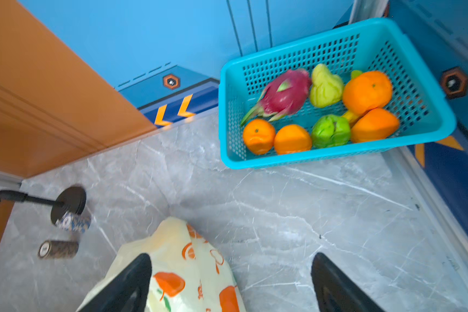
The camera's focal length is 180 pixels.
How wide does the hand have to open to take the orange at (259,130)?
(1) 16.5 cm (2) 24.8 cm (3) 7.2 cm (4) 10.9 cm

(3)

When you look at this photo, can you tell me which of the two, the pale yellow plastic bag at (194,295) or the orange at (259,130), is positioned farther away from the camera that took it?
(1) the orange (2) the pale yellow plastic bag

(1)

